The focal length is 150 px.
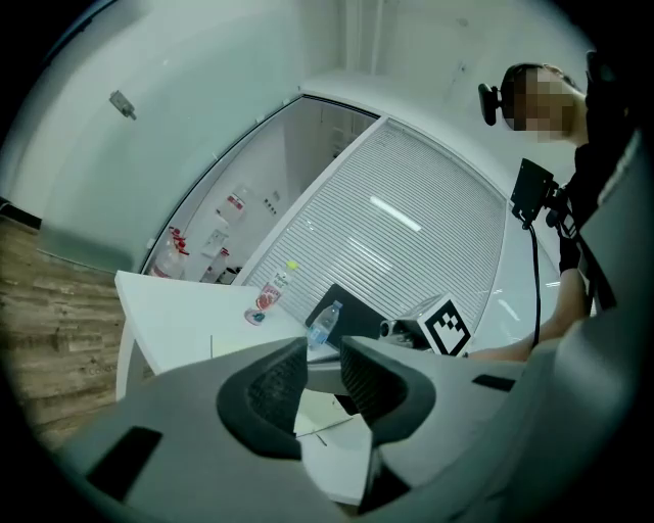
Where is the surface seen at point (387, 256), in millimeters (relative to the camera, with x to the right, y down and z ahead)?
(326, -16, 765)

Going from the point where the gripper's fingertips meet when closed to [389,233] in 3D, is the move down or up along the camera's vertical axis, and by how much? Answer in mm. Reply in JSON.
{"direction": "up", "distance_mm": 197}

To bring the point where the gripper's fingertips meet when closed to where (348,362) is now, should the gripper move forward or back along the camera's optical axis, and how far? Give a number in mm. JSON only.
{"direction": "back", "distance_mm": 19}

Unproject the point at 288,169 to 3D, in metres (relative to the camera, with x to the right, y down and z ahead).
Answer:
(-0.566, -1.423, 2.170)

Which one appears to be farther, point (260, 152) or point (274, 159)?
point (274, 159)

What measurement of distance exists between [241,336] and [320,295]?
0.461m

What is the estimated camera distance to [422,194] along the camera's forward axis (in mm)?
831

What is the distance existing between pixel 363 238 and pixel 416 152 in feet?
2.767

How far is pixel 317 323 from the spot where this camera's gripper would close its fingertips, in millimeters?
433

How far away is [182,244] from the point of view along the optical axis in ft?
3.384

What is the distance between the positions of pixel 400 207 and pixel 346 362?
917 mm

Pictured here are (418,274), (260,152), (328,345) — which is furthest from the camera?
(260,152)

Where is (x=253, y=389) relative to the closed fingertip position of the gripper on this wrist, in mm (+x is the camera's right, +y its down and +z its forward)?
(-38, 2, -60)

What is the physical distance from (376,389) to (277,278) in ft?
1.274

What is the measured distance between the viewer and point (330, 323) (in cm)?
51.1

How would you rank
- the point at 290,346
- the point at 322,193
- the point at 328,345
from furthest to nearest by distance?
the point at 322,193
the point at 328,345
the point at 290,346

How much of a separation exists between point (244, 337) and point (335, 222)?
2.226 ft

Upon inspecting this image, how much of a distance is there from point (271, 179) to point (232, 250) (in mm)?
1203

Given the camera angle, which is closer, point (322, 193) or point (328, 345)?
point (328, 345)

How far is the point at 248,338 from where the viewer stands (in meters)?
0.328

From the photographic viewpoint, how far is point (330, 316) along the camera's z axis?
0.515 meters

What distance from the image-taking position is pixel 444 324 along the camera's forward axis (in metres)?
0.126

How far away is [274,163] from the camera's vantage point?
1.876 m

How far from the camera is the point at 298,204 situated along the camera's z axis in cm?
81.1

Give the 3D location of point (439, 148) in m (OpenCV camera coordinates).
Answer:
(0.925, -0.899, 0.905)

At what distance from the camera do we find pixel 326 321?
50.8 cm

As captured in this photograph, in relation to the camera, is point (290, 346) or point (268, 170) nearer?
point (290, 346)
